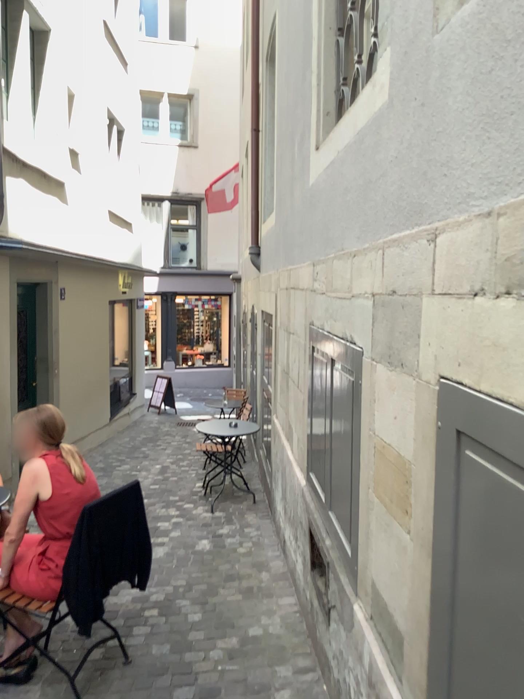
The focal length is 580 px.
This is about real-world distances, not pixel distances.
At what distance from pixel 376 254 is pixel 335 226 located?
0.68 meters

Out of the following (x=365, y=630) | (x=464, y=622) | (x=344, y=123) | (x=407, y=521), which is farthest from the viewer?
(x=344, y=123)

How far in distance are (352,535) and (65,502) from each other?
4.06ft

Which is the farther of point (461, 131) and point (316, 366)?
point (316, 366)

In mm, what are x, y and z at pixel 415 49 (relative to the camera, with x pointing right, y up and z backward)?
(380, 747, -1452)

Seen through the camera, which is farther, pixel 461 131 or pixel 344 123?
pixel 344 123

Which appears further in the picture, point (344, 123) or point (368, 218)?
point (344, 123)

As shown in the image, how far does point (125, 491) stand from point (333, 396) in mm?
1028

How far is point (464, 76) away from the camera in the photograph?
3.82ft

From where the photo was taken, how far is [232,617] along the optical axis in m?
3.12

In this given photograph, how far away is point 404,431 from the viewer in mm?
1516

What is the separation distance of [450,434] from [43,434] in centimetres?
194

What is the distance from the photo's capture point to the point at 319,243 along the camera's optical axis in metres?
2.81

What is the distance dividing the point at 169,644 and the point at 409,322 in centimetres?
224

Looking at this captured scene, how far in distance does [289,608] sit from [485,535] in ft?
7.88

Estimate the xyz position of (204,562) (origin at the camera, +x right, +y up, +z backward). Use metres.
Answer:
(-0.40, -1.46, -3.94)

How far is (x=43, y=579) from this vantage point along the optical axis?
2500 mm

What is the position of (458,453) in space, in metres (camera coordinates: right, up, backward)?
(0.40, -0.21, -1.17)

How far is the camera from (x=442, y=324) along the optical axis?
4.12 feet

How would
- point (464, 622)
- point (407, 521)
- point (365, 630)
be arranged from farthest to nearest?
point (365, 630)
point (407, 521)
point (464, 622)

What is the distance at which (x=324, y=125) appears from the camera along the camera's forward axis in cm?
283

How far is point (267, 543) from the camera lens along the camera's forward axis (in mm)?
4227

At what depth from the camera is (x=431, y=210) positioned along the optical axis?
135cm
